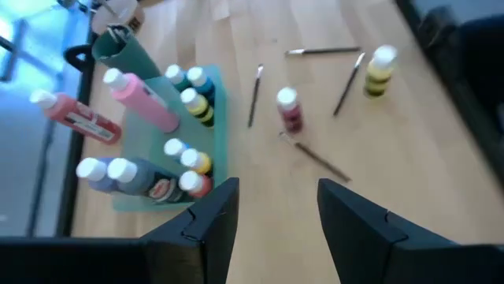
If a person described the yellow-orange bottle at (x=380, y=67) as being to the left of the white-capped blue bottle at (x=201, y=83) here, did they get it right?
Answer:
no
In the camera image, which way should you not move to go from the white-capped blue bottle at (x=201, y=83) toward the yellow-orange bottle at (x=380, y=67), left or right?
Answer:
left
